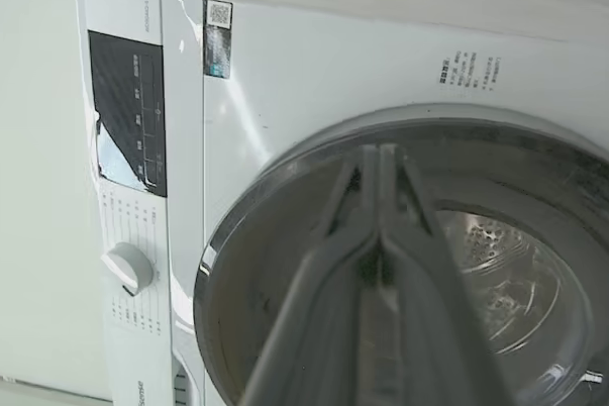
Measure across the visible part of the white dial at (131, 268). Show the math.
Real span ≈ 5.3 cm
Edges: (113, 247), (146, 285)
Span in pixels = √((146 − 113)² + (285 − 247)²) = 50 px
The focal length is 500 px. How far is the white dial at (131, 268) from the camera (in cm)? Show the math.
Distance = focal length × real span / span in pixels = 500 × 5.3 / 50 = 53.0 cm
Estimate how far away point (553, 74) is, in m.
0.406
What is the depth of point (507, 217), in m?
0.431
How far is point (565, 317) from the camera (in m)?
0.528
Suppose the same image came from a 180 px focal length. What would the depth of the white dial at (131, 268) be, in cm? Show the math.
Distance = focal length × real span / span in pixels = 180 × 5.3 / 50 = 19.1 cm
